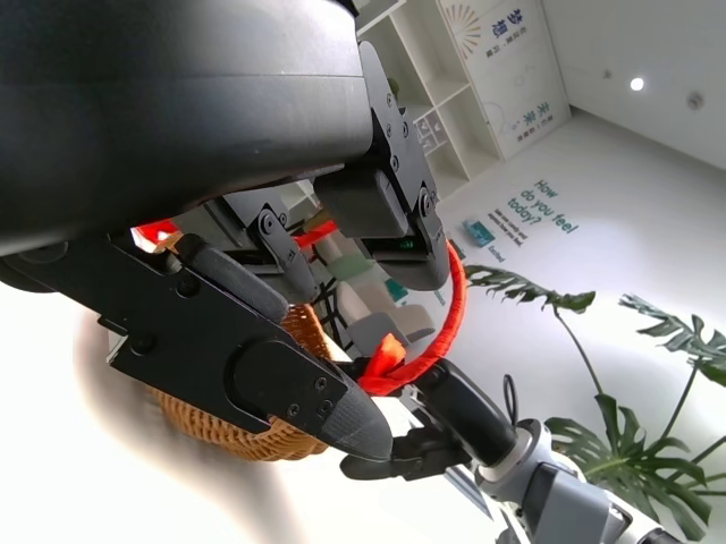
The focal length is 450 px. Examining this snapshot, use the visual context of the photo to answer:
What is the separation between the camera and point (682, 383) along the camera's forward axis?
2.283 m

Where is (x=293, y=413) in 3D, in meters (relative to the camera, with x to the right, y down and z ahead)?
(-0.018, 0.033, 0.103)

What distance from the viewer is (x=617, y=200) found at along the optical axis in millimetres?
3157

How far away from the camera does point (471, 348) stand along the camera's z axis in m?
3.086

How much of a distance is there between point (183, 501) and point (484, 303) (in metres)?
3.131

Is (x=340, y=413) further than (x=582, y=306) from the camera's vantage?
No

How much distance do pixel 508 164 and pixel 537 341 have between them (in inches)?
72.65

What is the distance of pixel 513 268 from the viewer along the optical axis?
331.4 cm

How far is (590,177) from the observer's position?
341.9 cm

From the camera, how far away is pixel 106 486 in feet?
0.774

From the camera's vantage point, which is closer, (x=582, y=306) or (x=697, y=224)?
(x=582, y=306)

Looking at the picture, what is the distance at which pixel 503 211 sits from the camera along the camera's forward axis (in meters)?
3.724

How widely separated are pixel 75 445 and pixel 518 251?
11.164 feet

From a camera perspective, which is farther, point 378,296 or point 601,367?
point 378,296

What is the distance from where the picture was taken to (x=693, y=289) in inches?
99.15

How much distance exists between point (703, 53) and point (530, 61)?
1.444m

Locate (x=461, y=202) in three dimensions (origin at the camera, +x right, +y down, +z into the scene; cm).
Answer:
(83.4, -63.5, 408.4)

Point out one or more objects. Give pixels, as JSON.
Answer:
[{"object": "red ribbon-wrapped handle", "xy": [455, 311]}, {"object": "weave", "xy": [241, 441]}]
